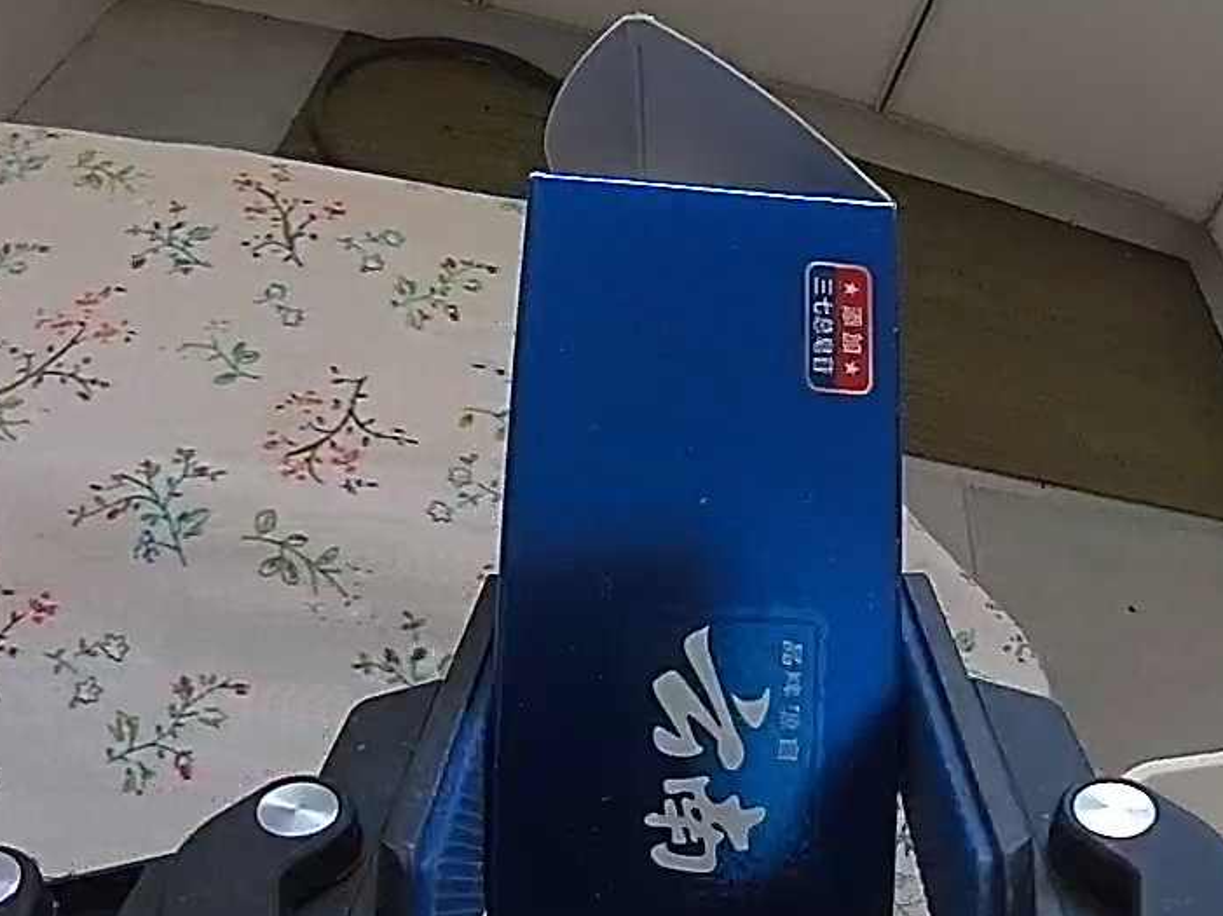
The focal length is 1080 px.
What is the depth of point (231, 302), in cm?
40.8
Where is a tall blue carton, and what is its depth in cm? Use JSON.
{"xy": [698, 492], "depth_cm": 10.1}
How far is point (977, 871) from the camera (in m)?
0.071
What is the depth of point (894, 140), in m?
1.089
